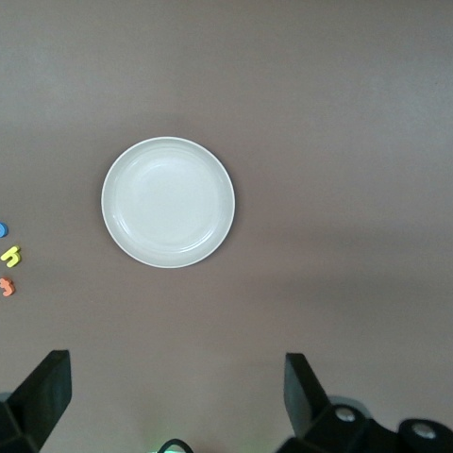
how wide would u say the plate at 168,192 is
(in metres) Number only. 0.199
